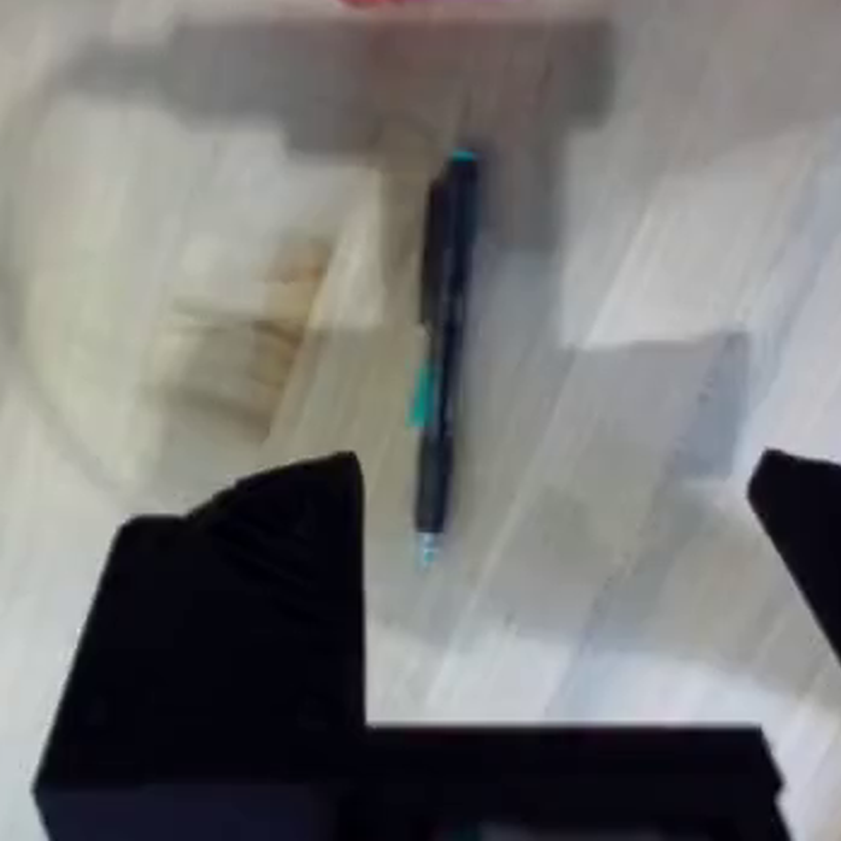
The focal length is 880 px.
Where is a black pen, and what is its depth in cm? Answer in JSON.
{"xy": [454, 191], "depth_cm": 28.1}
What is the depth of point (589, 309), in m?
0.300
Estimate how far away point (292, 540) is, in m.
0.161
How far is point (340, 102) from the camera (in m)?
0.282
